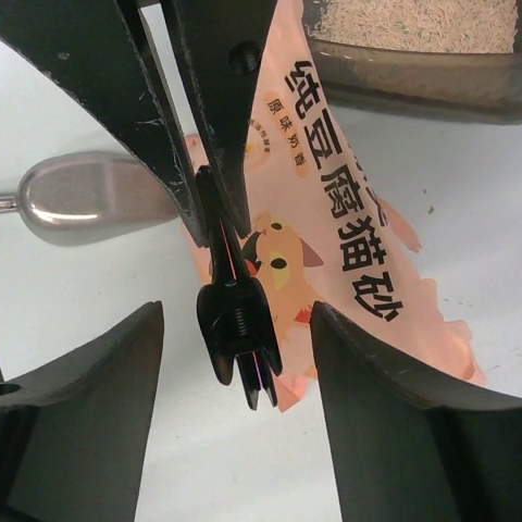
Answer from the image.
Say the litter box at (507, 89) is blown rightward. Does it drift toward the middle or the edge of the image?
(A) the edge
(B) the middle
A
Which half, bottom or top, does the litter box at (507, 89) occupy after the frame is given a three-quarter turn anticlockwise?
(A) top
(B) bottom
B
